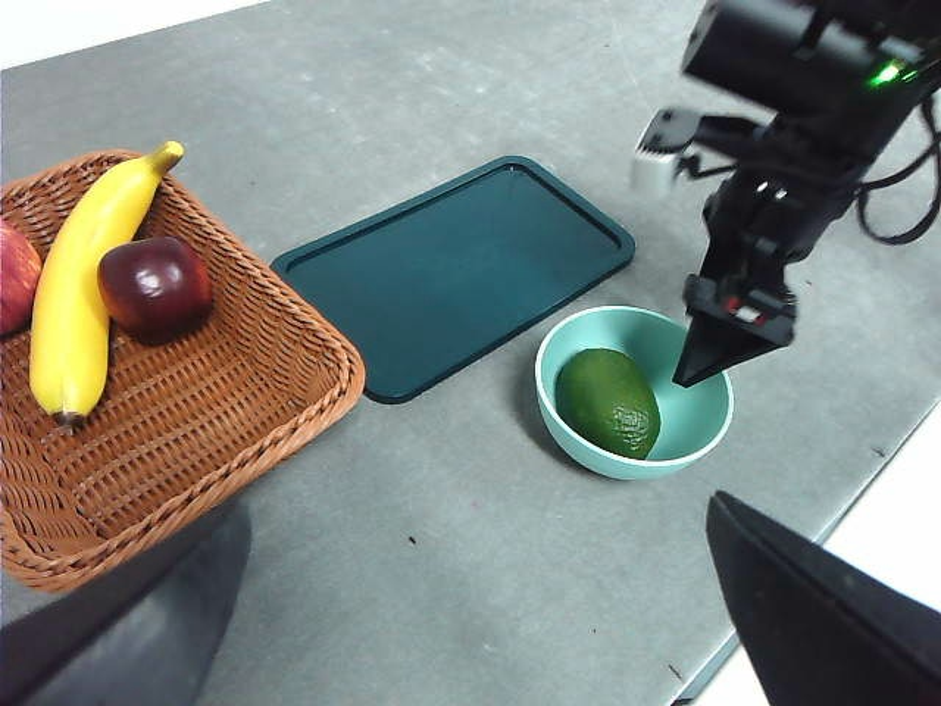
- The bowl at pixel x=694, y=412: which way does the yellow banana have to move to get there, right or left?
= right
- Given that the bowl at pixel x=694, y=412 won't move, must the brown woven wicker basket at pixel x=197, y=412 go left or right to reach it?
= right
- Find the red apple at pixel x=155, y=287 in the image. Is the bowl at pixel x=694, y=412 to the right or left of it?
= right
